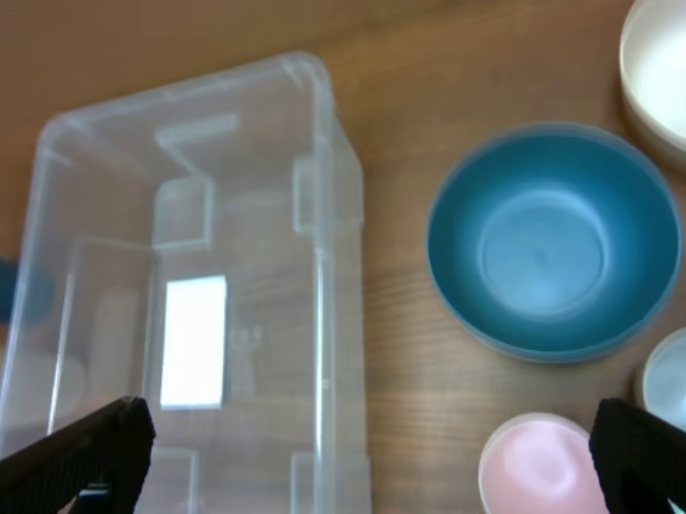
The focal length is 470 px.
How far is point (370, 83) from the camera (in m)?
0.478
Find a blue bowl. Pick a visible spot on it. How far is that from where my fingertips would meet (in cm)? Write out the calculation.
Where the fingertips would meet: pixel (363, 425), depth ≈ 9.5 cm
Blue bowl: pixel (555, 243), depth ≈ 38.0 cm
Forward = object depth - fingertip depth = 38.0 - 9.5 = 28.5 cm
Right of the fingertips ≈ 15.6 cm
Down from the fingertips ≈ -4.4 cm
Total distance = √(forward² + right² + down²) = √(28.5² + 15.6² + (-4.4)²) = 32.8 cm
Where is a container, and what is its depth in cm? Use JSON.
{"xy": [195, 219], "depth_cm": 50.1}
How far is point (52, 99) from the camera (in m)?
0.595
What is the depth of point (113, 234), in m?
0.456
